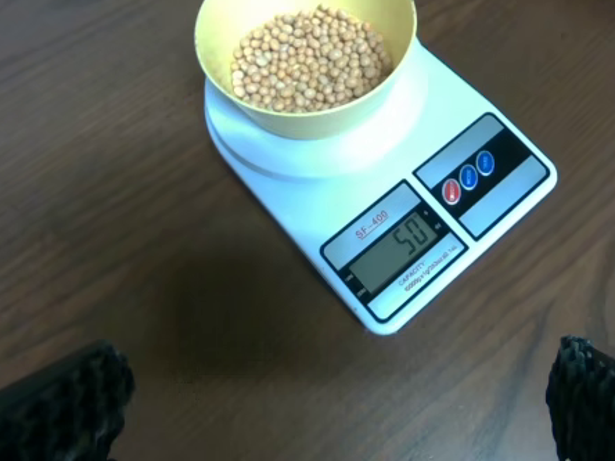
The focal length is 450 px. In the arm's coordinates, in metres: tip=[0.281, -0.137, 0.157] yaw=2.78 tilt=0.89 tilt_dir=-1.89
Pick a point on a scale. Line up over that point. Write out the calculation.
Scale: pixel (430, 226)
Spot straight below the gripper: (356, 399)
Offset right in the picture ≈ 0.043 m
Offset up in the picture ≈ 0.093 m
Picture right, in the arm's axes = (cos(yaw), sin(yaw)) = (cos(2.78), sin(2.78)) = (-0.935, 0.354)
Picture up, in the arm's axes = (-sin(yaw), cos(yaw)) = (-0.354, -0.935)
Move = offset right × picture right + offset up × picture up = 0.043 × (-0.935, 0.354) + 0.093 × (-0.354, -0.935) = (-0.073, -0.072) m
Goal = tip + move = (0.281, -0.137) + (-0.073, -0.072) = (0.208, -0.209) m
Distance to move = √((-0.073)² + (-0.072)²) = 0.103 m
Already lined up (within 0.02 m)? 0.103 ≥ 0.02, so no
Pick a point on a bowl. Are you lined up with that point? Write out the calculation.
Bowl: pixel (305, 38)
Spot straight below the gripper: (356, 399)
Offset right in the picture ≈ -0.029 m
Offset up in the picture ≈ 0.205 m
Picture right, in the arm's axes = (cos(yaw), sin(yaw)) = (cos(2.78), sin(2.78)) = (-0.935, 0.354)
Picture up, in the arm's axes = (-sin(yaw), cos(yaw)) = (-0.354, -0.935)
Move = offset right × picture right + offset up × picture up = -0.029 × (-0.935, 0.354) + 0.205 × (-0.354, -0.935) = (-0.045, -0.202) m
Goal = tip + move = (0.281, -0.137) + (-0.045, -0.202) = (0.236, -0.339) m
Distance to move = √((-0.045)² + (-0.202)²) = 0.207 m
Lined up (within 0.02 m)? 0.207 ≥ 0.02, so no
